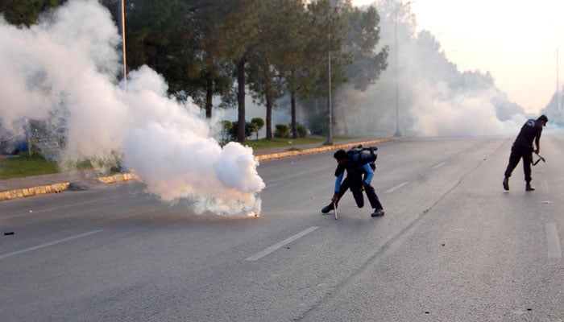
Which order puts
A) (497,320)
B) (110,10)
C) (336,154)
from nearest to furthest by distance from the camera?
(497,320), (336,154), (110,10)

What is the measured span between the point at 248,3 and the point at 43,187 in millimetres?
16168

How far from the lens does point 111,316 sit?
5457 mm

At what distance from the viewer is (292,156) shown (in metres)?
33.1

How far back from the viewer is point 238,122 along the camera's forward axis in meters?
40.4

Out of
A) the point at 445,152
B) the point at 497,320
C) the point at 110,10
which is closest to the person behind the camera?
the point at 497,320

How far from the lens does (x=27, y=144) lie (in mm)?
25578

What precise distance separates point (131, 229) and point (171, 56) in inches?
884

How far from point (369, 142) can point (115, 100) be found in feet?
119

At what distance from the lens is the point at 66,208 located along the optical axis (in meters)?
13.4

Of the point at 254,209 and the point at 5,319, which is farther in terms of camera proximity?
the point at 254,209

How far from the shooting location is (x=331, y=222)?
10.4 metres

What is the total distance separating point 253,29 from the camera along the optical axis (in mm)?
33688

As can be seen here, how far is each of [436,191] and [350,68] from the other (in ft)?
162

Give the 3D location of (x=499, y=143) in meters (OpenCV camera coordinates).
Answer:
(13.11, -1.04, 41.22)

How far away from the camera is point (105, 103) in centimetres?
1272

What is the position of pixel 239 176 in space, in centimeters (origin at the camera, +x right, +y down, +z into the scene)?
(-67, 25, 1088)

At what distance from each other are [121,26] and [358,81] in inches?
1690

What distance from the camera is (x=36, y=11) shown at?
60.8 feet

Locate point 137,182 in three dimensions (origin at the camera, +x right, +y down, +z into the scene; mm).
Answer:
(-4237, 625, 20078)

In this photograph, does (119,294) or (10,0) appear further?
(10,0)

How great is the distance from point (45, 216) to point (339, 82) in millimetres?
38358

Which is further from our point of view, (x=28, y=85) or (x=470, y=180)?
(x=470, y=180)
